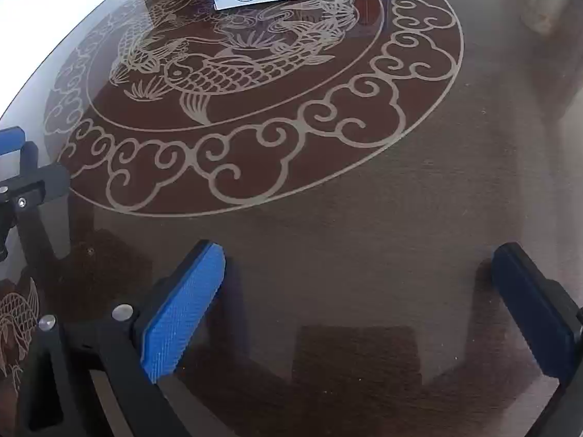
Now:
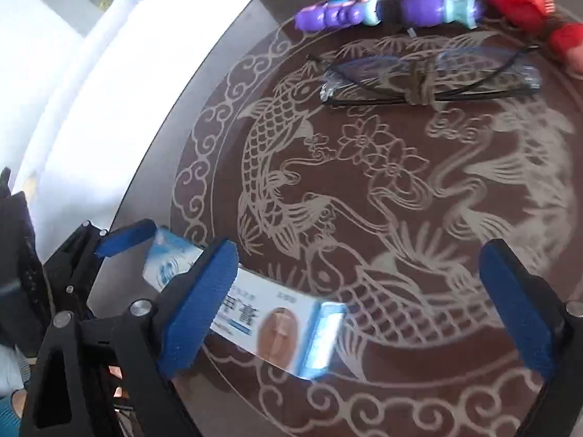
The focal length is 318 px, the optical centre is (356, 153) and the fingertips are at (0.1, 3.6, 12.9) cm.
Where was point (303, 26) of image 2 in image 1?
out of view
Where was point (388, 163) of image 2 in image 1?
[228, 15]
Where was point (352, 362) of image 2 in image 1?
[198, 115]
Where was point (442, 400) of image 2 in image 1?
[282, 117]
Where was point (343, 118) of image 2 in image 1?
[198, 6]
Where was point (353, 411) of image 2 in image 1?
[199, 155]
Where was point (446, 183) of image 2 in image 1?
[267, 15]
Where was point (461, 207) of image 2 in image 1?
[278, 21]
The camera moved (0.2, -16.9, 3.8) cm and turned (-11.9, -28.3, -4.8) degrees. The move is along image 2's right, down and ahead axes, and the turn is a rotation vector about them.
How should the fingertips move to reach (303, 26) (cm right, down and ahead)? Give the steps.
Match in image 1: out of view, so can't triangulate
Depth by eye ≈ 21.2 cm
Right of the camera ≈ -3.8 cm
Down from the camera ≈ -9.1 cm
From the fingertips = (right, down, depth) − fingertips = (-3.8, -9.1, 21.2) − (0.1, 3.6, 12.9) = (-3.9, -12.7, 8.3) cm
Would closing now pinch that exact spot? no
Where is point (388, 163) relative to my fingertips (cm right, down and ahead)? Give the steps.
Match in image 1: (228, 15)
Lens distortion: too large to triangulate
Depth by eye ≈ 18.0 cm
Right of the camera = (x − centre x) × depth / focal length = (388 − 356) × 18.0 / 318 = 1.8 cm
Down from the camera = (y − centre y) × depth / focal length = (163 − 153) × 18.0 / 318 = 0.6 cm
From the fingertips = (right, down, depth) − fingertips = (1.8, 0.6, 18.0) − (0.1, 3.6, 12.9) = (1.7, -3.0, 5.1) cm
Would closing now pinch that exact spot? no
